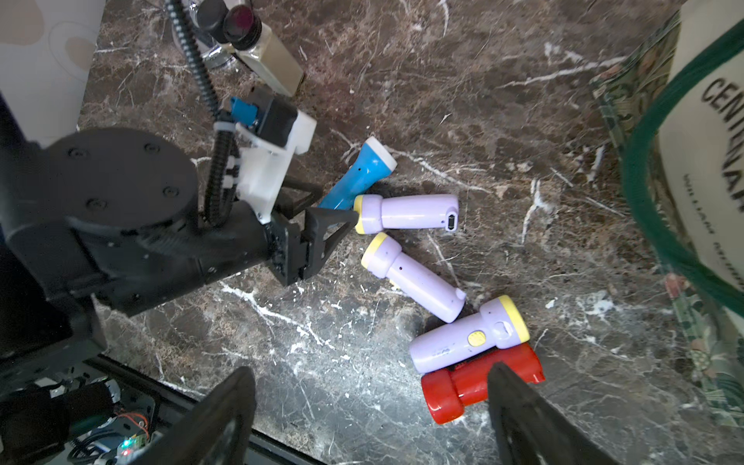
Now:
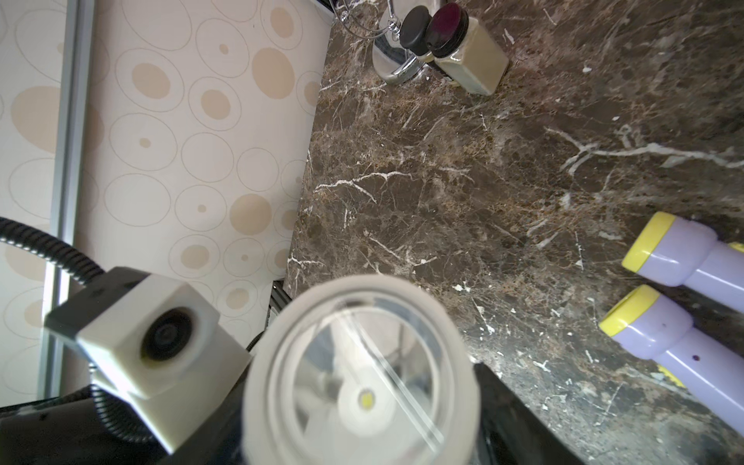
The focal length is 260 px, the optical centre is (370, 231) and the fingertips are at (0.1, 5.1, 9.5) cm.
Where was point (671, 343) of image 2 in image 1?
[390, 263]
